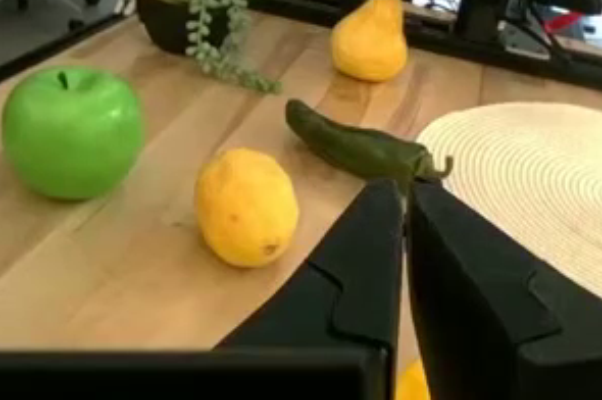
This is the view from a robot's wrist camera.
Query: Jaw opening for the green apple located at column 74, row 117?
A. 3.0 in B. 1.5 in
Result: A.
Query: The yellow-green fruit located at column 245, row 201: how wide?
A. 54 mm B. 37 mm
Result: A.
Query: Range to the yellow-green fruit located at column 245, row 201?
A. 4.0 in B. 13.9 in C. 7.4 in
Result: B.
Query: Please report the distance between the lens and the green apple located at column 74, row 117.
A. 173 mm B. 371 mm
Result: B.
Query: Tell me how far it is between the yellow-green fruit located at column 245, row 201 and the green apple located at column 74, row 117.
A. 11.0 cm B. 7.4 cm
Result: A.
